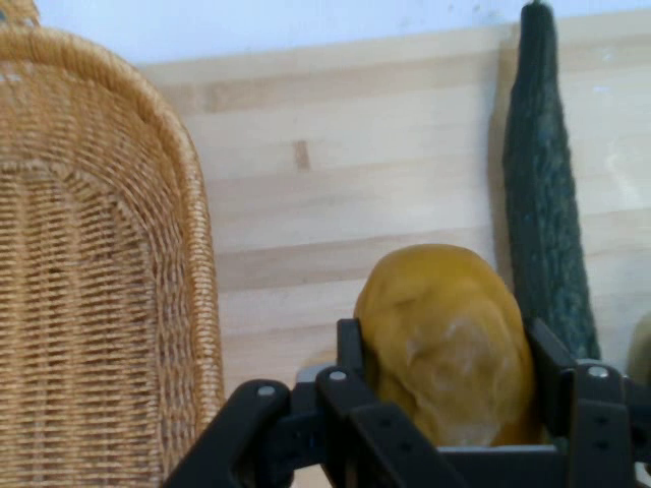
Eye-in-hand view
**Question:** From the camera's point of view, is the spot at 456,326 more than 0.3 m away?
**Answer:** no

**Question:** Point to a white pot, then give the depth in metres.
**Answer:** white pot not visible

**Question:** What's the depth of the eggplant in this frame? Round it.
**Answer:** not visible

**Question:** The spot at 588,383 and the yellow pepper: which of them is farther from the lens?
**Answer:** the yellow pepper

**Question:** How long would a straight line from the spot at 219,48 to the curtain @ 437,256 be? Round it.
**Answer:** not found

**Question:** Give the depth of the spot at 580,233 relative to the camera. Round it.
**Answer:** 0.32 m

